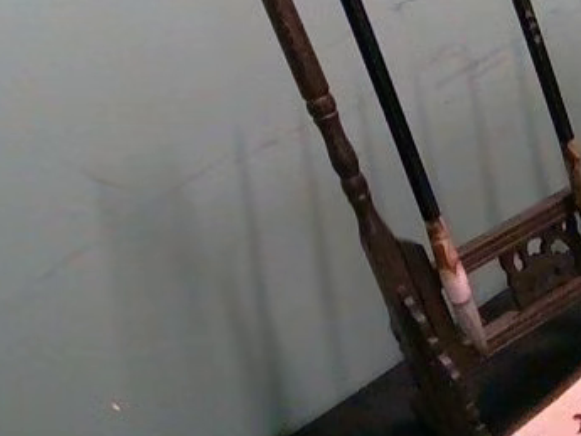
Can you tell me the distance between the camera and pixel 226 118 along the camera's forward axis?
0.351 meters

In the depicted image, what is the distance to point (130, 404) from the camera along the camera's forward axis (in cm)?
36.2

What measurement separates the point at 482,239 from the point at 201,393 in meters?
0.179

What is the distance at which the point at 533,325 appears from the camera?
282 mm

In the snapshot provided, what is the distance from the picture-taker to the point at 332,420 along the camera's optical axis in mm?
354

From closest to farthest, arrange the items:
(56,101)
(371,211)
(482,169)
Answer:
(371,211)
(56,101)
(482,169)

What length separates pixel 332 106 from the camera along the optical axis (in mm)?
242

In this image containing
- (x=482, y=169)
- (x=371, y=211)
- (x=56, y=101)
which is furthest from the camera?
(x=482, y=169)

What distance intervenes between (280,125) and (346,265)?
88mm

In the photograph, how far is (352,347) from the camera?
391 mm

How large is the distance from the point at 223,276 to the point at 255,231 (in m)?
0.030

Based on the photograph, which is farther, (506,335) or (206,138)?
(206,138)

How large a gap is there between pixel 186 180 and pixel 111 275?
0.200 feet

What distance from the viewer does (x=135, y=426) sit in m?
0.365

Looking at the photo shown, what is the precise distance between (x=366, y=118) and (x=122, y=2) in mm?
144

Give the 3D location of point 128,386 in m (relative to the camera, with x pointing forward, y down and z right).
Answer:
(0.361, 0.087, -0.084)

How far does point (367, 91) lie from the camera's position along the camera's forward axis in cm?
36.7

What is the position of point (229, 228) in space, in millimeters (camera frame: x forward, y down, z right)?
(360, 5, -32)

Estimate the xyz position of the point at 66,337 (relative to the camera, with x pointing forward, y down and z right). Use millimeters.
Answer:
(347, 60, -113)

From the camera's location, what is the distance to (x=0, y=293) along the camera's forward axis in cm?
33.4

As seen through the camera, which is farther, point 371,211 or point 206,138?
point 206,138
